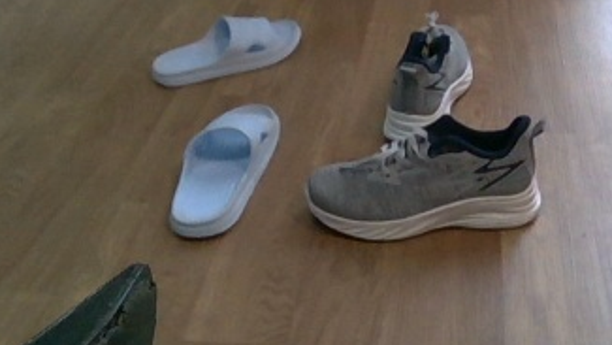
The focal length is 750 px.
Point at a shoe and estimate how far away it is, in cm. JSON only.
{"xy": [452, 176], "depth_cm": 82.0}
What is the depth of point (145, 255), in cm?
80.4
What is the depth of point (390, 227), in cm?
81.2
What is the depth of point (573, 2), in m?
1.321
